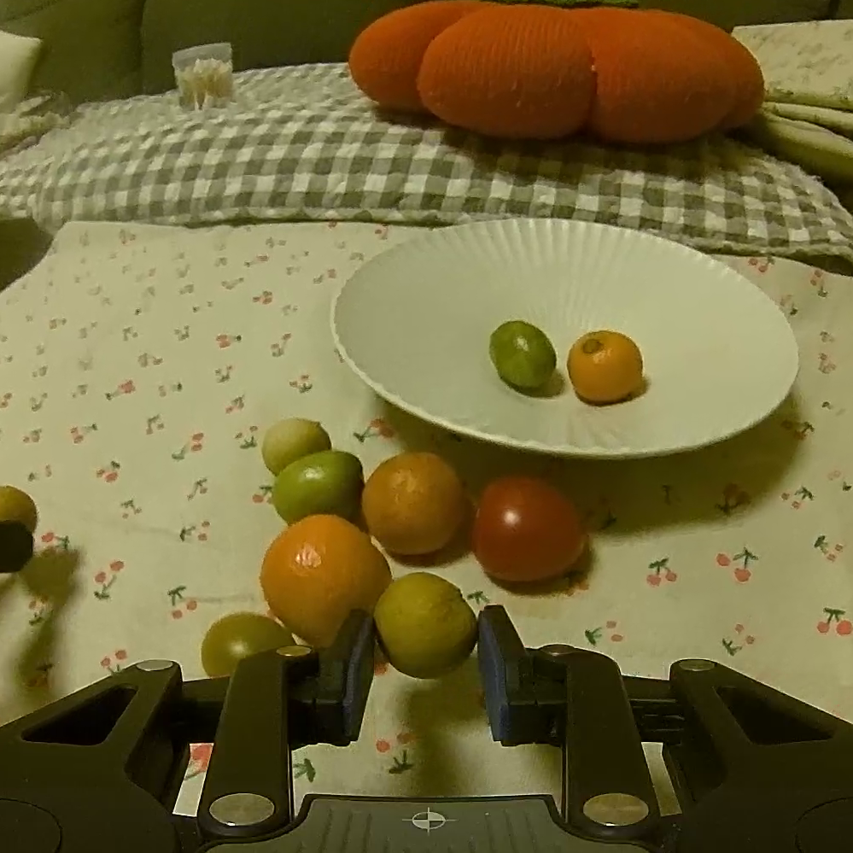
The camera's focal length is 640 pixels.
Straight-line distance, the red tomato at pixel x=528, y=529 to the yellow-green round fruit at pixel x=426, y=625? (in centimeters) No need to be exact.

Just about 8 centimeters.

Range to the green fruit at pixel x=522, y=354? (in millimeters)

Roughly 272 millimeters from the viewpoint.

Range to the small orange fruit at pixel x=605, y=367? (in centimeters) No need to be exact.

Approximately 26 centimeters.

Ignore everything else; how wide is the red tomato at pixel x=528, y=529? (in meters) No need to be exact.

I'd estimate 0.04 meters.

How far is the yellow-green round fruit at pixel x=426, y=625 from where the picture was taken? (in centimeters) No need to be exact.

13 centimeters.

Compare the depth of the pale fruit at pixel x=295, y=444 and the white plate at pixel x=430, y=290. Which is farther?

The white plate is further.

